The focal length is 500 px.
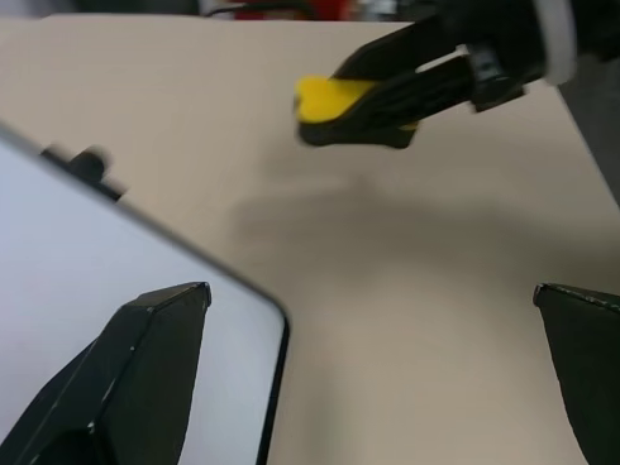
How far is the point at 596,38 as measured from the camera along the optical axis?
0.692 feet

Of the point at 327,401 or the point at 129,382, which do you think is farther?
the point at 327,401

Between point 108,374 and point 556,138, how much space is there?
0.347 metres

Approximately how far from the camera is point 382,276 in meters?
0.248

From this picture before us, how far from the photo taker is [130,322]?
0.243ft

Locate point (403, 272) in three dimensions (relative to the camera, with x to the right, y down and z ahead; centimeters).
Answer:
(4.7, 2.0, 24.9)

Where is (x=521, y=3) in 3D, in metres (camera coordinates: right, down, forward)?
(0.087, -0.095, 0.205)

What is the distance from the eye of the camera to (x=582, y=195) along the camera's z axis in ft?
0.968

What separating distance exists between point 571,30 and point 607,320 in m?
0.177

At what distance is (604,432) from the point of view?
0.248ft

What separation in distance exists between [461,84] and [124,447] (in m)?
0.208

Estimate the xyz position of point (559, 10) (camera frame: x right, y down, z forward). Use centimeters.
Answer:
(10.3, -9.2, 20.4)

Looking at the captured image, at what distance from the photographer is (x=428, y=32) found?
241 mm

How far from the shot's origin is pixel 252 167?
326 mm

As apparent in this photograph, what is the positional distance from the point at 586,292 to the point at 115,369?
0.076m

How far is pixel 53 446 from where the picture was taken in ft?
0.183

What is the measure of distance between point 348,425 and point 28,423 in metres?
0.148

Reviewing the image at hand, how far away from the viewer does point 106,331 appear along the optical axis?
0.074 m

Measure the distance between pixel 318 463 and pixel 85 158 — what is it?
150mm
